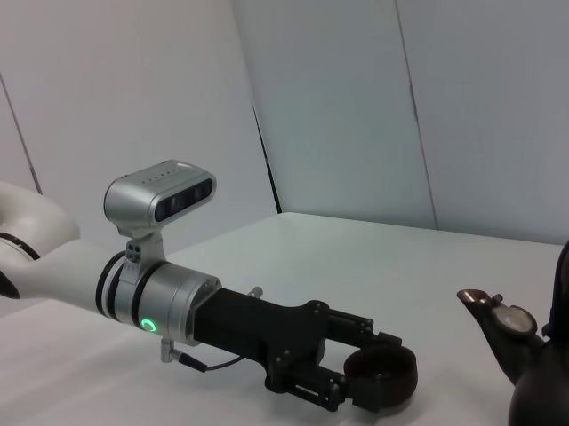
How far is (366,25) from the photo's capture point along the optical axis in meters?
0.732

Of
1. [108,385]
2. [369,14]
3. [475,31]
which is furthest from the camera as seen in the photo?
[369,14]

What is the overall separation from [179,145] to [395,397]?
0.673 meters

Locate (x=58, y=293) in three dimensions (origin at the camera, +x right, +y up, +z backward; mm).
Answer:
(-191, -65, -446)

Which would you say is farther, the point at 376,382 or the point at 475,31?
the point at 475,31

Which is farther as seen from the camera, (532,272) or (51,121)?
(51,121)

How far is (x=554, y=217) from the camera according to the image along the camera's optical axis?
61.4cm

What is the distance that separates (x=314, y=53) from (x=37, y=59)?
16.13 inches

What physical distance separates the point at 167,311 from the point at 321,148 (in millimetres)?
554

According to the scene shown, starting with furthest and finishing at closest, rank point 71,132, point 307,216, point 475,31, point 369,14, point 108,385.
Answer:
point 307,216, point 71,132, point 369,14, point 475,31, point 108,385

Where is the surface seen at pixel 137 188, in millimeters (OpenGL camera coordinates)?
(-112, 19, -396)

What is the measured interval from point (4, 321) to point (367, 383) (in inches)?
24.79

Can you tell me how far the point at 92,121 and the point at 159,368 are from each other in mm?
475

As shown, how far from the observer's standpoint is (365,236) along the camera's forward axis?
31.86 inches

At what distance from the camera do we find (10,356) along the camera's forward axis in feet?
2.137

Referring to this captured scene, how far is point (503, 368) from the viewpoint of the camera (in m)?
0.309

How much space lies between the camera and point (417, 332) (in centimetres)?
49.0

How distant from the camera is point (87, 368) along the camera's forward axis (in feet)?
1.868

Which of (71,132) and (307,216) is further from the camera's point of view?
(307,216)

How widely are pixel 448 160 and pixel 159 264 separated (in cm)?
42.9

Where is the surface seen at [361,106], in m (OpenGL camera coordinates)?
(0.105, 0.159, -0.798)

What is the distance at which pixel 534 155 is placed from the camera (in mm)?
606

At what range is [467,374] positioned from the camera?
1.345 ft
